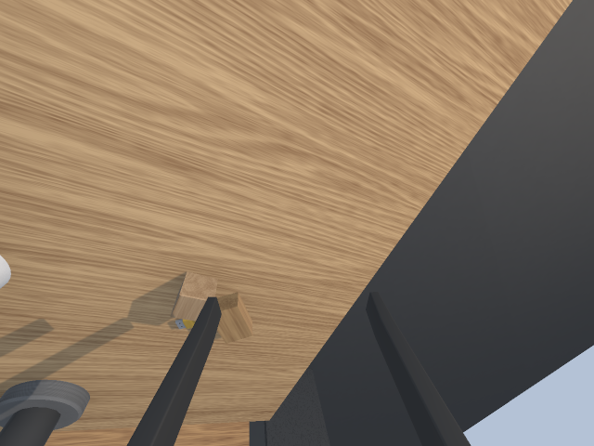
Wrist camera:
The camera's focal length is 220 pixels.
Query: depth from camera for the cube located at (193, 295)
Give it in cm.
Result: 22
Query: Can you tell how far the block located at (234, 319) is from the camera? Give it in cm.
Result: 26
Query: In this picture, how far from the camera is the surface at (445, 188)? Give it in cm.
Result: 109
